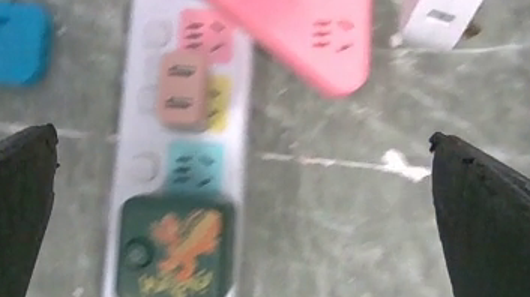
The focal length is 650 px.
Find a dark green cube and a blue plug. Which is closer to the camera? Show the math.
Dark green cube: at (174, 258), depth: about 33.0 cm
Blue plug: at (2, 29), depth: about 43.4 cm
Depths: 33.0 < 43.4
Closer to the camera: dark green cube
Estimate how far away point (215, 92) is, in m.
0.404
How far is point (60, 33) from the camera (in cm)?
44.8
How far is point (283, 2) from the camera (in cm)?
38.4
